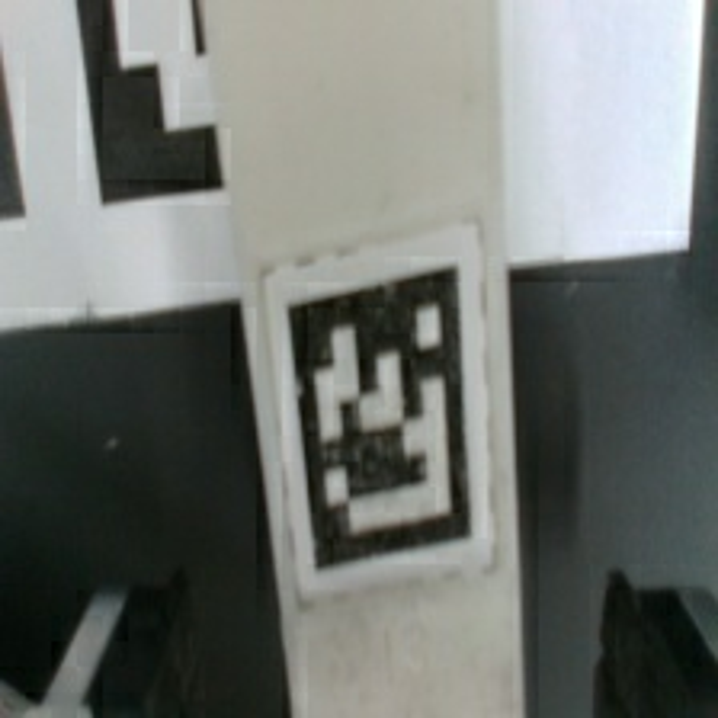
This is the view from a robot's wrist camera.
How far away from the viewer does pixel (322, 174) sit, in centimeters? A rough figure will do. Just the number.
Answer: 7
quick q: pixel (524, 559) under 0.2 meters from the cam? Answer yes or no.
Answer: yes
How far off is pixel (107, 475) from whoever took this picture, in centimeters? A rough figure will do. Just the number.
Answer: 10
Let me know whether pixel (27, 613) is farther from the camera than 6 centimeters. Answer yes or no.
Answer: yes
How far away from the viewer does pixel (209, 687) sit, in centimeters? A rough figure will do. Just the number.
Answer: 10
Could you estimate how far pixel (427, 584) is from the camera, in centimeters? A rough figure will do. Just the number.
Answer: 8
